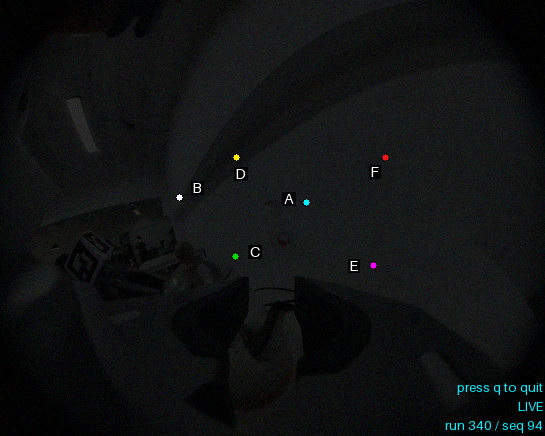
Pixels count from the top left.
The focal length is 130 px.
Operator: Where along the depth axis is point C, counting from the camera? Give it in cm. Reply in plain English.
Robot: Approximately 108.0 cm.
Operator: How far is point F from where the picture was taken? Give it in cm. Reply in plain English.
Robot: I'd say 30.8 cm.
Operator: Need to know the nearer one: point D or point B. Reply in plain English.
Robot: That's point D.
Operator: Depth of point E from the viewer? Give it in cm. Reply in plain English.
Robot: Point E sits about 34.3 cm away.
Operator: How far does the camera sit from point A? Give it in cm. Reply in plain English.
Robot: 53.7 cm, roughly.
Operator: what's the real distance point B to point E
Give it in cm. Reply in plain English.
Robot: Around 201.3 cm, point to point.
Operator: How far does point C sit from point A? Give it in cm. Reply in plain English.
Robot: Close to 83.4 cm.
